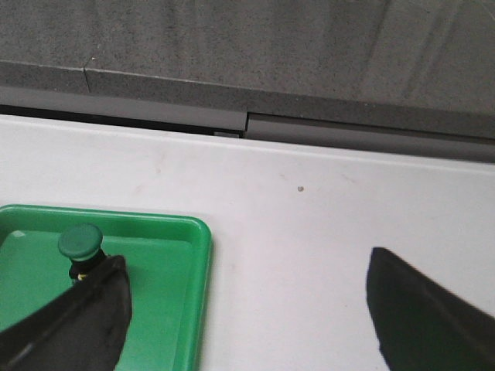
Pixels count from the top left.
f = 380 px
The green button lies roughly 282 millimetres from the fingertips.
